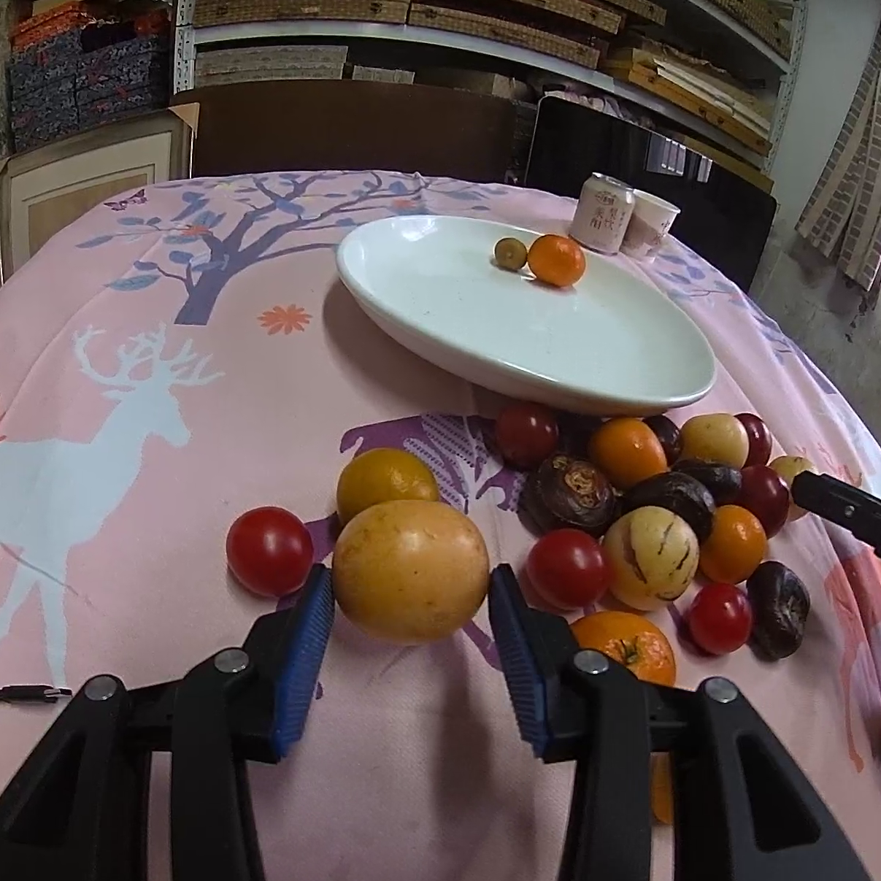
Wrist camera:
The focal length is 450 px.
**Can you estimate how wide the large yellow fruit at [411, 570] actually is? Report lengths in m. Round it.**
0.04

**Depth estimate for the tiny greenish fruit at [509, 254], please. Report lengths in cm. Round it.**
33

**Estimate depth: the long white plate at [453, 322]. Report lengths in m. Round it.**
0.26

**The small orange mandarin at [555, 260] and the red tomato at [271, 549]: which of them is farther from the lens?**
small orange mandarin

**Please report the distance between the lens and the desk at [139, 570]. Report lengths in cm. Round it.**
14

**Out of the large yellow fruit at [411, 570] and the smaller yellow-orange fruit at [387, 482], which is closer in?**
large yellow fruit

